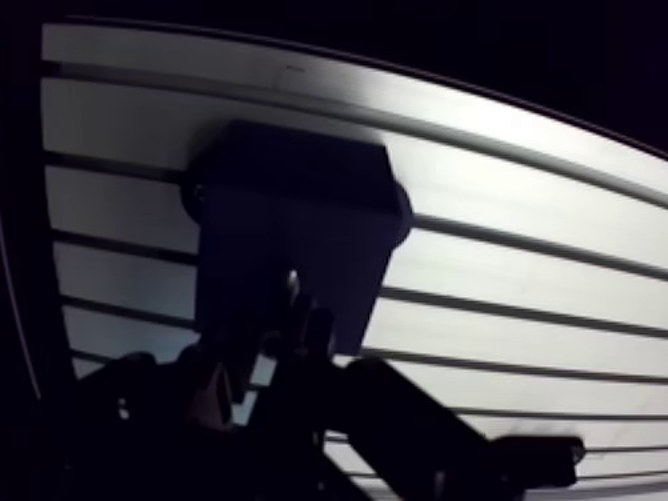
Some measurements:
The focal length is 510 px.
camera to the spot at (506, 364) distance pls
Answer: 13.3 in
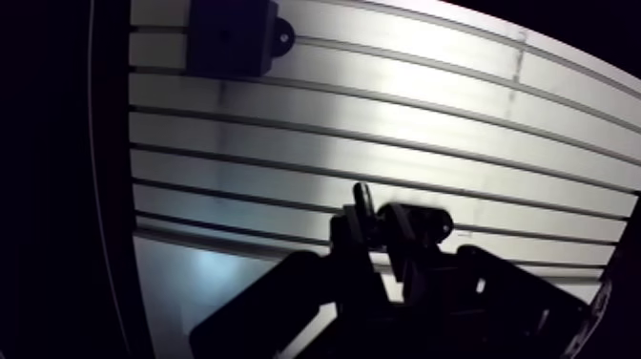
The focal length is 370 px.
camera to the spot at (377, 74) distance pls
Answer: 15.3 in
